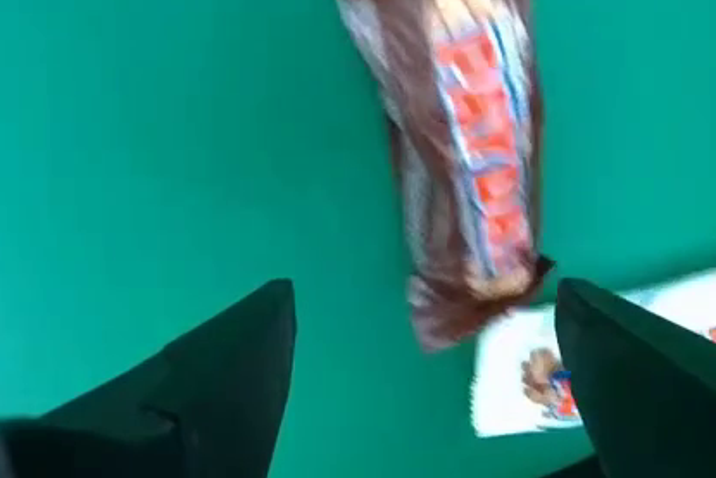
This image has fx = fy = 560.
Using the camera on my hand, how far up or down is the brown bar located at [463, 119] from where I point? Tell me briefly.
Around 0.031 metres up, I think.
What is the remaining forward travel for the fingers to reach the brown bar located at [463, 119]? Tell me briefly.
0.025 metres more.
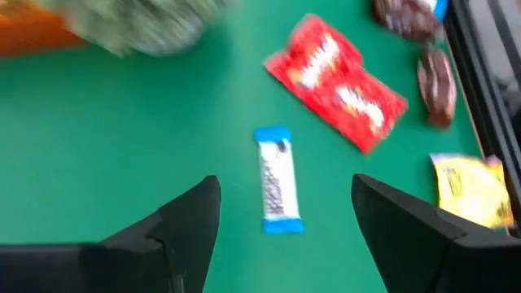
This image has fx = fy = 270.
Using the camera on my hand, how far up or down is the red packet from where I point? Tell me briefly.
Around 0.021 metres up, I think.
What is the remaining forward travel for the fingers to reach the blue-white bar? Tell me briefly.
0.124 metres more.
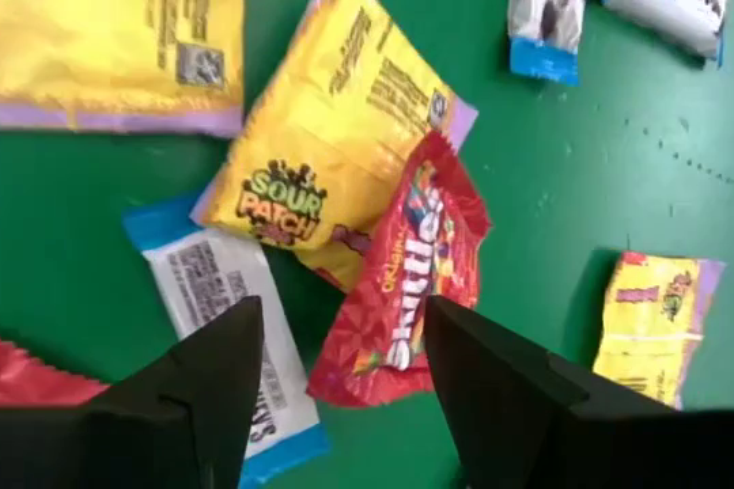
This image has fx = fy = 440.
What is the remaining forward travel for the fingers to reach the red packet? Tell me briefly.
0.020 metres more.
